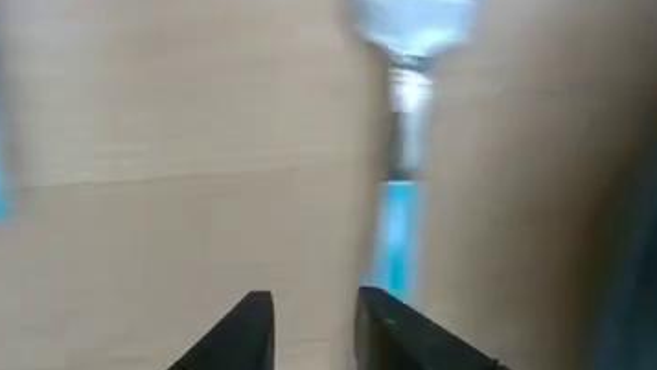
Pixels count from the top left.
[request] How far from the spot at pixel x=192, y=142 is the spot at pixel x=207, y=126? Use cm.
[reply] 0.5
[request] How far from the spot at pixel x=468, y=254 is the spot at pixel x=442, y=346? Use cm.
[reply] 8.1
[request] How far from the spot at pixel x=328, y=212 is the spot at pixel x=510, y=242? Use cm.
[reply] 5.0
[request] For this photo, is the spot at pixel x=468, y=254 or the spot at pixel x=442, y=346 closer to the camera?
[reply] spot at pixel x=442, y=346
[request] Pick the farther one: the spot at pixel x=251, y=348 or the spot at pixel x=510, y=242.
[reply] spot at pixel x=510, y=242
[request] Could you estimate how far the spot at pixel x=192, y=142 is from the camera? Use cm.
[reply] 13.1
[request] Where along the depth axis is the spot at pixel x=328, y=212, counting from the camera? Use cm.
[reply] 14.5
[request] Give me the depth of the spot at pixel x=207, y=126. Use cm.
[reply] 13.1
